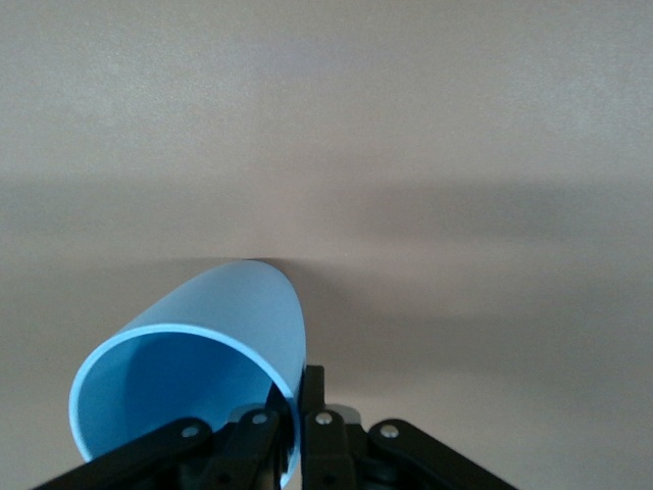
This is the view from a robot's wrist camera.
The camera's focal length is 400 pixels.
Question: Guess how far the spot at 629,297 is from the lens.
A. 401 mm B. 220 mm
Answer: B

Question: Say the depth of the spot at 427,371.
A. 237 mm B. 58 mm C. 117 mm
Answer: A

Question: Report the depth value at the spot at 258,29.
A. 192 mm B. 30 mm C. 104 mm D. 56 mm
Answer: A

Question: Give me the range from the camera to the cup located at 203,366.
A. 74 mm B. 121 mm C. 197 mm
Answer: C

